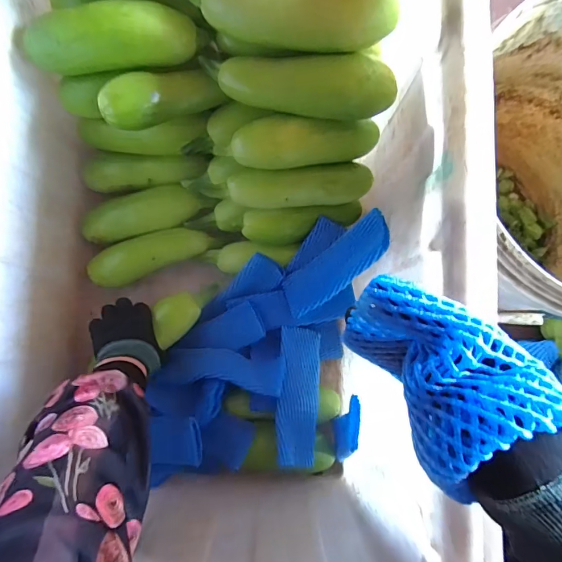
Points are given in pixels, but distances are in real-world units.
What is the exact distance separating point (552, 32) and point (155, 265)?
56.1cm

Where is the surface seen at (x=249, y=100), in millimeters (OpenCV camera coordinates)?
(-37, -209, 492)

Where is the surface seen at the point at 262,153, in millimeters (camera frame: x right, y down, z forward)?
(-21, -148, 492)

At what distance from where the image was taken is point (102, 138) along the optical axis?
0.56 metres

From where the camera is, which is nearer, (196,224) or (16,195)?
(16,195)

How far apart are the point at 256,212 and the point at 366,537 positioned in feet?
1.33

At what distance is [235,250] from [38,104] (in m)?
0.31

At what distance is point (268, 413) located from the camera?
1.873 feet

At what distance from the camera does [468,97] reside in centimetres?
32.6

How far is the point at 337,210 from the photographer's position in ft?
1.85

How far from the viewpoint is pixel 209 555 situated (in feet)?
1.35

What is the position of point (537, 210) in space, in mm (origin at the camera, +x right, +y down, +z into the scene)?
(406, -112, 670)

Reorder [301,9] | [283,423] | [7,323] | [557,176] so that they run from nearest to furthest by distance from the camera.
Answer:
1. [301,9]
2. [7,323]
3. [283,423]
4. [557,176]

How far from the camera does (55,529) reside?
27.6cm

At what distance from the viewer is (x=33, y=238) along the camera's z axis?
0.54 metres

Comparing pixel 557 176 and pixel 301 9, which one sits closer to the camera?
pixel 301 9

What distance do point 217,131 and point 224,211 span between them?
121mm

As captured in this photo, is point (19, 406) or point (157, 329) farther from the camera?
point (157, 329)

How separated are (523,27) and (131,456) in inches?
22.50

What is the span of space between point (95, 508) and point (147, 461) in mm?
88

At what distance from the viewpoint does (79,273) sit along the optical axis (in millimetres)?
630

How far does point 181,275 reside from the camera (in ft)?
2.19

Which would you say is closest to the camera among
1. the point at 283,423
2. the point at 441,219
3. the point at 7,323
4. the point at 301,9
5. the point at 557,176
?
the point at 441,219
